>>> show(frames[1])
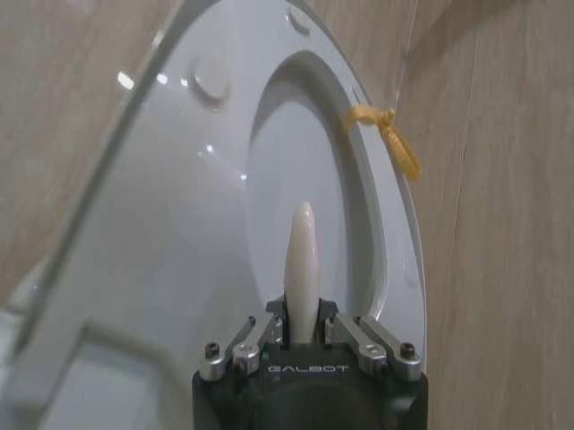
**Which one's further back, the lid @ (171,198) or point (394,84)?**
Point (394,84).

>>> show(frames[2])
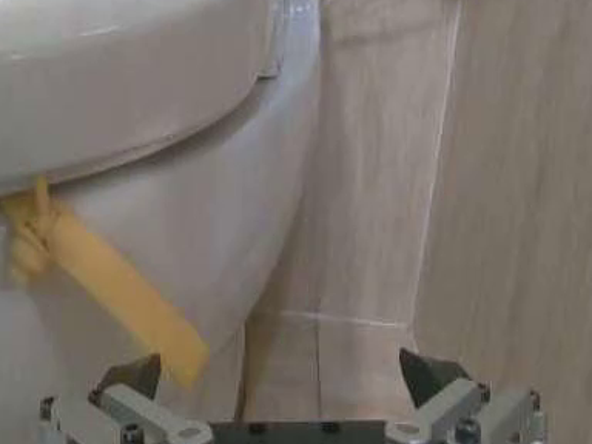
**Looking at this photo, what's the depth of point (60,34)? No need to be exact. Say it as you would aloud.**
Twenty-one centimetres.

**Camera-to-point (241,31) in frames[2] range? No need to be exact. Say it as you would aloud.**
Thirty-two centimetres.

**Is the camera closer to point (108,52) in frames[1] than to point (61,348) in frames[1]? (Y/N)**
N.

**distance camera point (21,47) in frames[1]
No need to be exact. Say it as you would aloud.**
Forty-six centimetres.

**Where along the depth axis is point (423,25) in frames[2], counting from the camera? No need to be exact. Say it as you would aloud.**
Seventy-four centimetres.

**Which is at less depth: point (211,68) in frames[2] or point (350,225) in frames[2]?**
Point (211,68) in frames[2].

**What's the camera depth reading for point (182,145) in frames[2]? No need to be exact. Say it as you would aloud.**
Twenty-nine centimetres.

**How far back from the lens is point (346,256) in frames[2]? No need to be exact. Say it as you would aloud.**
Eighty-two centimetres.

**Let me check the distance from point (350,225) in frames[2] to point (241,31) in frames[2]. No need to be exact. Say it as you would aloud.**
Fifty-two centimetres.

